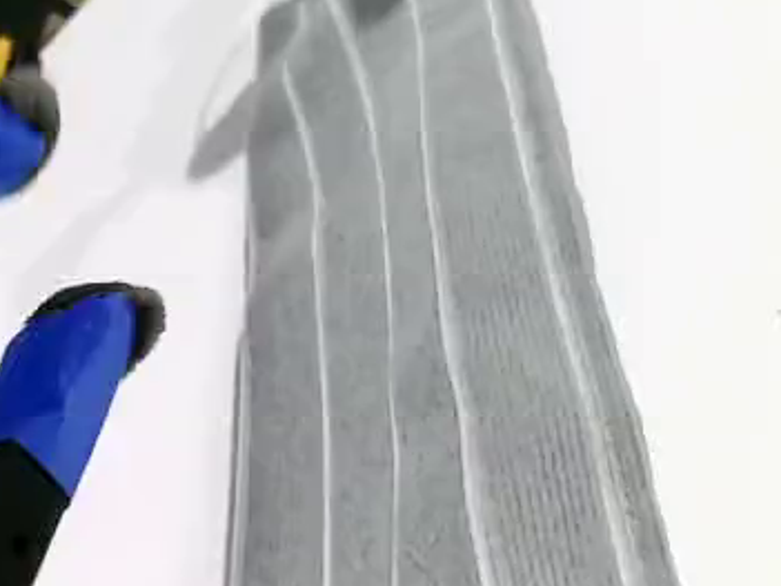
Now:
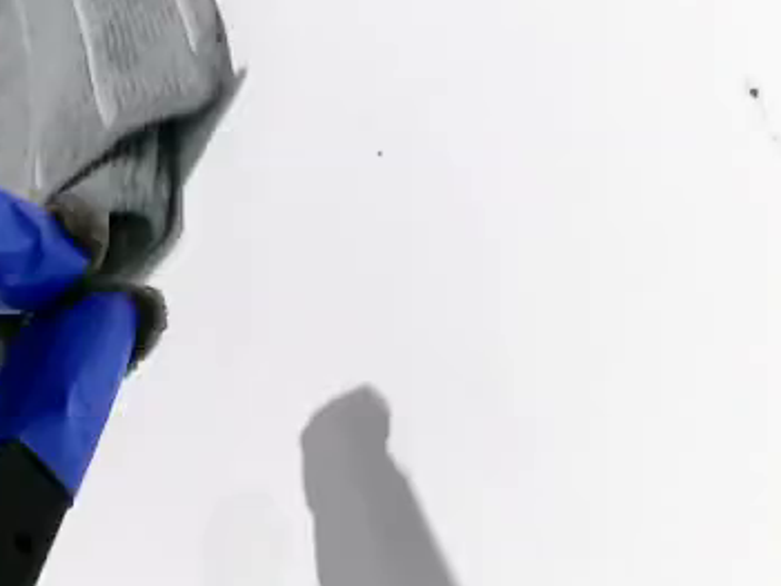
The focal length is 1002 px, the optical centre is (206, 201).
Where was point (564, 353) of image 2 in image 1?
out of view
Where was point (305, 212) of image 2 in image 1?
[690, 336]
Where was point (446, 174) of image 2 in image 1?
out of view
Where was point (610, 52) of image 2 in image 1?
out of view
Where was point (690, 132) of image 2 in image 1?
out of view
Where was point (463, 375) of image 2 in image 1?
out of view
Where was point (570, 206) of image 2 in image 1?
out of view
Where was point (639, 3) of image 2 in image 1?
out of view
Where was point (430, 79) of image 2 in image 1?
out of view
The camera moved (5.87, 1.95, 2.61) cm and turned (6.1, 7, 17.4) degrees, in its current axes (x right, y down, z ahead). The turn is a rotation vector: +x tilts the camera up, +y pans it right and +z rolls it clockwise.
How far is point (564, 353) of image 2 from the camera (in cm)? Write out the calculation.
In image 1: out of view, so can't triangulate
Depth ≈ 12.3 cm
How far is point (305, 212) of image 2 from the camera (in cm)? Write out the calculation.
In image 1: (690, 336)
Lens distortion: small
Corrected for the turn = (690, 336) rotated by (-6.1, -7, -17.4) degrees = (586, 307)
Disparity in x = 586 - 305 = 281 px
Pixels from centre = 586 - 206 = 380 px
Depth = (focal length * move right - pixels from centre * move ahead) / disparity = (1002 * 5.87 - 380 * 2.61) / 281 = (5881.74 - 991.8) / 281 = 4889.94 / 281 = 17.4 cm
